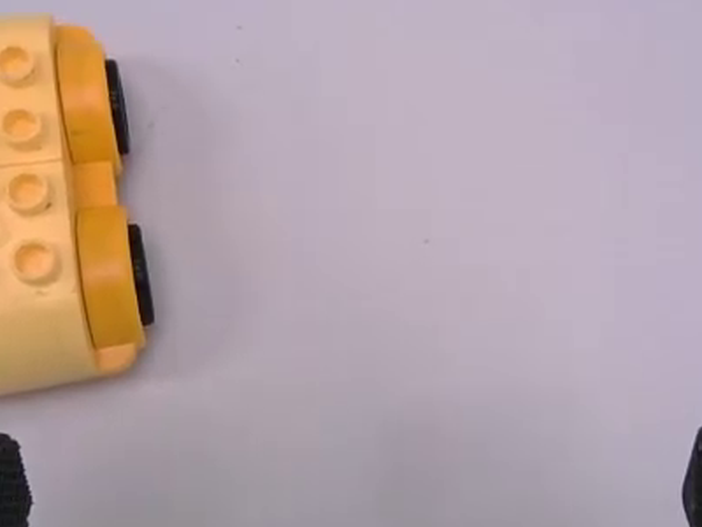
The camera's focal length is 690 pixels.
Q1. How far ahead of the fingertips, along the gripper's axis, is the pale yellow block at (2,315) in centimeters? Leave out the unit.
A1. 5.1

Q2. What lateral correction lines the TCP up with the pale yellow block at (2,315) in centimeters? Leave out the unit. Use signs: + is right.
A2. -7.5

